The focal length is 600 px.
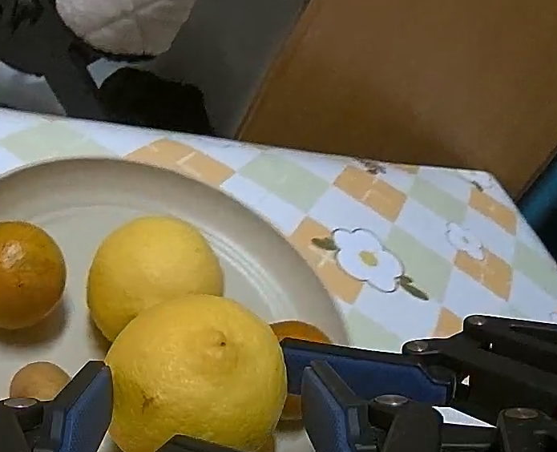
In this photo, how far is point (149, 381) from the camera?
0.492ft

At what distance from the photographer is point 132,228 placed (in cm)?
23.4

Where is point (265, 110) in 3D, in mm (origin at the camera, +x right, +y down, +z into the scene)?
(-12, -121, 626)

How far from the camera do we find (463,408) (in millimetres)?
171

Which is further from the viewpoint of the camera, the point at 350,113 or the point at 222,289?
the point at 350,113

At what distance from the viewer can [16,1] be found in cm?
81.3

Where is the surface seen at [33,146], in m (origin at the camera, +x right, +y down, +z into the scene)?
(-0.143, -0.048, 0.330)

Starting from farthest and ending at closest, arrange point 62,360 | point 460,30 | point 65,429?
point 460,30 > point 62,360 > point 65,429

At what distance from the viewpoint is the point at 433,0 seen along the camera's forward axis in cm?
53.1

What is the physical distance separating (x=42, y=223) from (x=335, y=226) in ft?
0.66

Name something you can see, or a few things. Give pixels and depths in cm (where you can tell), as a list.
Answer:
- round beige plate (28, 205): 26.8 cm
- large bumpy yellow citrus (196, 381): 14.9 cm
- small orange mandarin (300, 333)

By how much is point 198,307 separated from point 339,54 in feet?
1.52

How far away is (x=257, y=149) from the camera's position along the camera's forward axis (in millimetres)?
446

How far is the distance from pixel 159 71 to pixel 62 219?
3.382 feet

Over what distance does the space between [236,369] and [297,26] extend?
47.9 centimetres

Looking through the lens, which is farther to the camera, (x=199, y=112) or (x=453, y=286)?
(x=199, y=112)

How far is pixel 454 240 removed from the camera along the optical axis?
470 millimetres

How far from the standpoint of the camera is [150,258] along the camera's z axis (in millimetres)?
225
